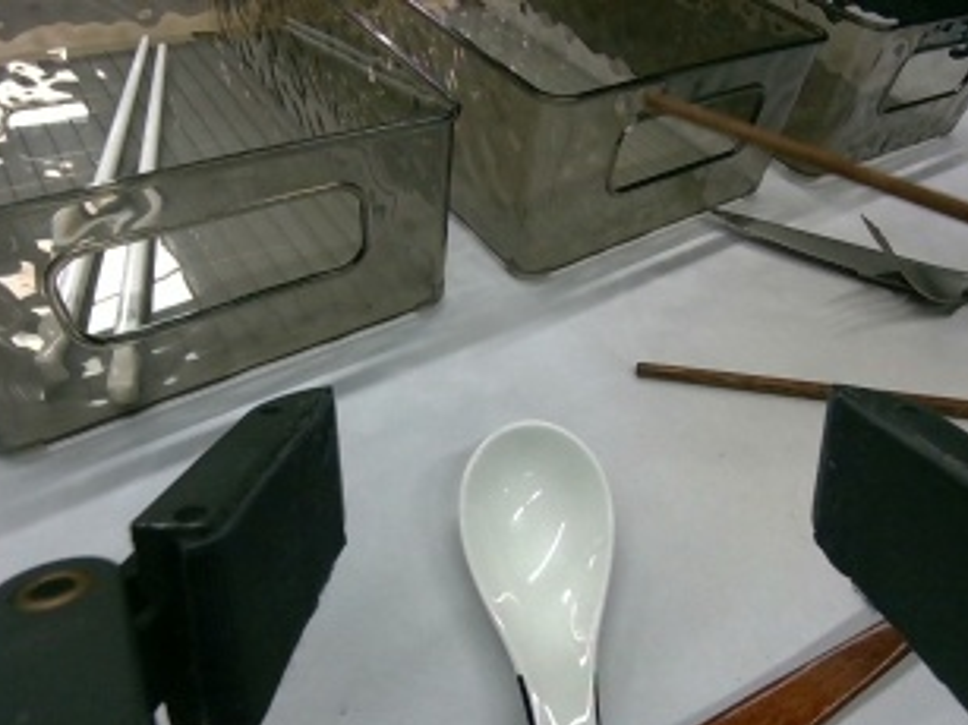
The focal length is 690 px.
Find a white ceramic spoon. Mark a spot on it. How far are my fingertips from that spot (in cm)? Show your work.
Where the fingertips would meet: pixel (583, 423), depth ≈ 11.4 cm
White ceramic spoon: pixel (540, 543), depth ≈ 18.3 cm
Ahead = object depth - fingertip depth = 18.3 - 11.4 = 6.9 cm
Right of the fingertips ≈ -0.6 cm
Down from the fingertips ≈ 3.7 cm
Straight-line distance = √(ahead² + right² + down²) = √(6.9² + (-0.6)² + 3.7²) = 7.9 cm
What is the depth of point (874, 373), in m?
0.261
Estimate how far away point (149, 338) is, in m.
0.192
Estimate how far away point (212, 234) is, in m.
0.265
